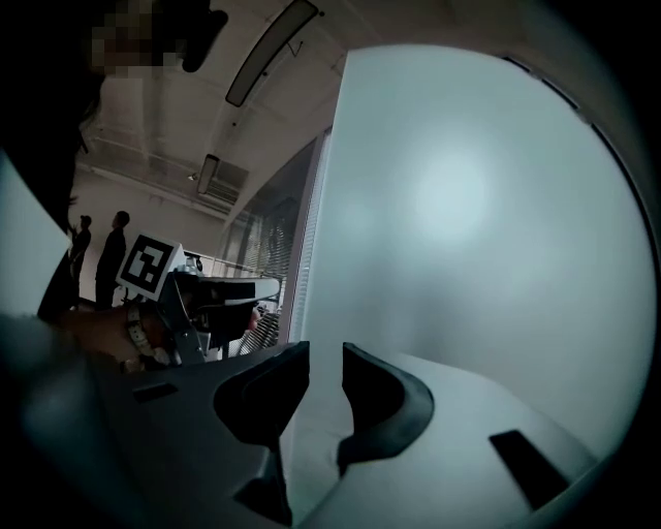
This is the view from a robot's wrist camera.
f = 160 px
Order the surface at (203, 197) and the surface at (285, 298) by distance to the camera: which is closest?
surface at (285, 298)
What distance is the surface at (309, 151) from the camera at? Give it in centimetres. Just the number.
108.5
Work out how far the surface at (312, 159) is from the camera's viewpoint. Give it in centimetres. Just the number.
97.6
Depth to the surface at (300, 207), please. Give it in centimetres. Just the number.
93.8
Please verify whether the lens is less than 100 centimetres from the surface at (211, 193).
nope
